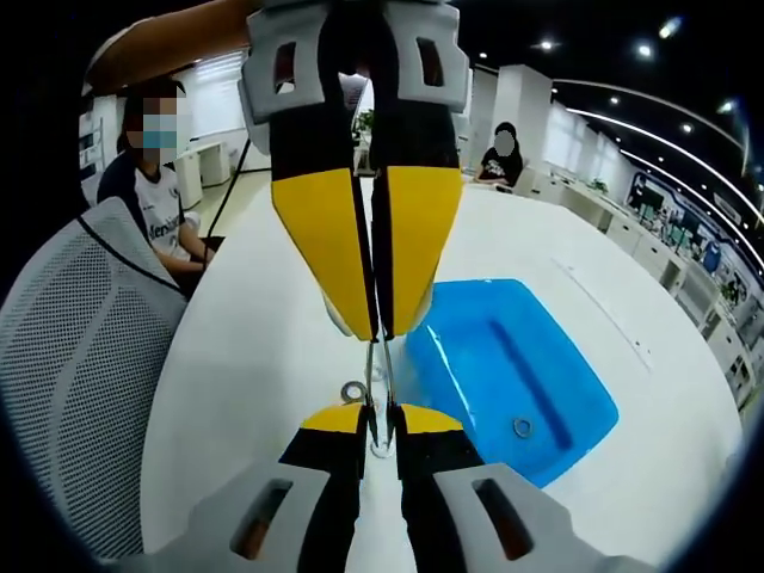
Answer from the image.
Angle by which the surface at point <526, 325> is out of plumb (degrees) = 6
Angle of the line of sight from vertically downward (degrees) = 53
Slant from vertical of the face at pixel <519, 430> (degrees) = 90
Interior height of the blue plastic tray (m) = 0.048
